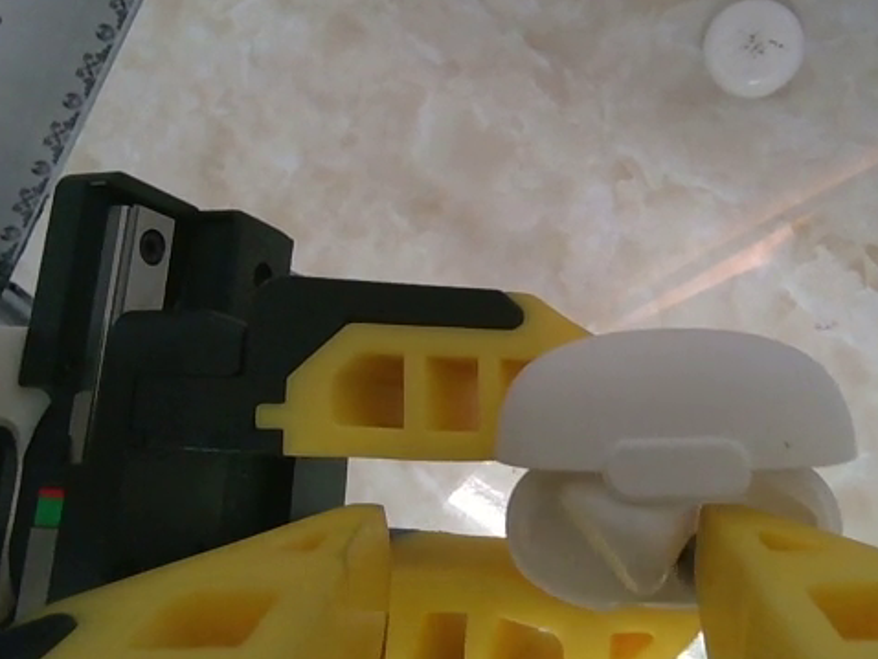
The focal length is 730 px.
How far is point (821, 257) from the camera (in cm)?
35.7
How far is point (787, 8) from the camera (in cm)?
35.7
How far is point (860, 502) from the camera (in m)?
0.343
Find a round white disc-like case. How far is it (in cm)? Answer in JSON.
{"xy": [754, 46], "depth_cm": 35.5}
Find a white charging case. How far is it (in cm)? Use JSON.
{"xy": [686, 402], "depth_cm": 8.4}
